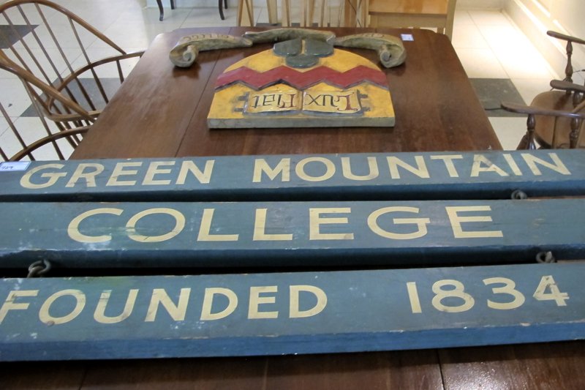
How far from the red and yellow painted emblem at column 301, row 93 is the wooden table at column 187, row 101? -> 31 cm
Depth reading at the carved scroll ornament? -> 222 cm
How long do you think the carved scroll ornament is? -> 69 cm
how big is the red and yellow painted emblem lengthwise -> 46 cm
